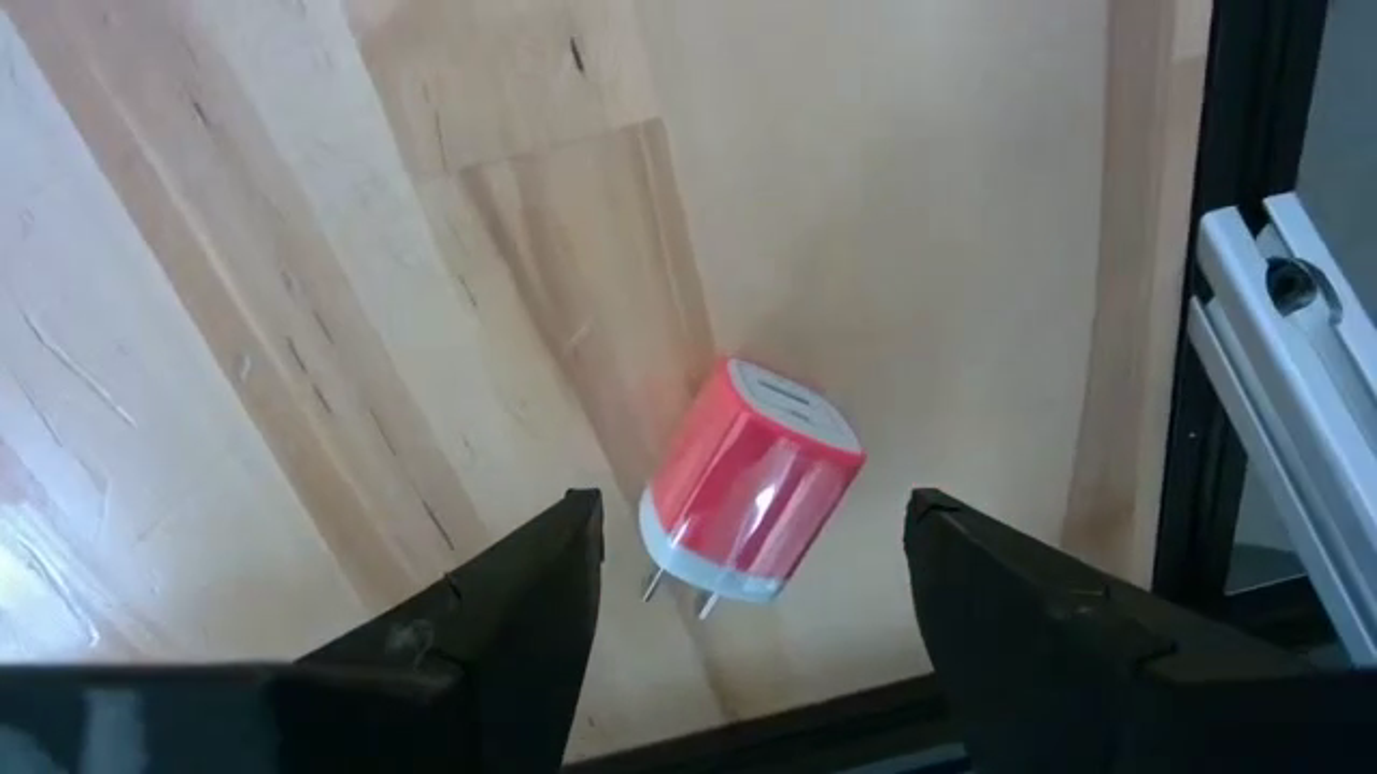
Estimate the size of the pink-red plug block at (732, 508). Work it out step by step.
True size: about 4.6 cm
Opposite edges: (688, 585), (806, 385)
Size in the image = sqrt((806 - 688)^2 + (585 - 385)^2) = 232 px
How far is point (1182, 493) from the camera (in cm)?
16.4
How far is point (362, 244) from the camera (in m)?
0.122
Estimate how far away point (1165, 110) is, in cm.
12.8
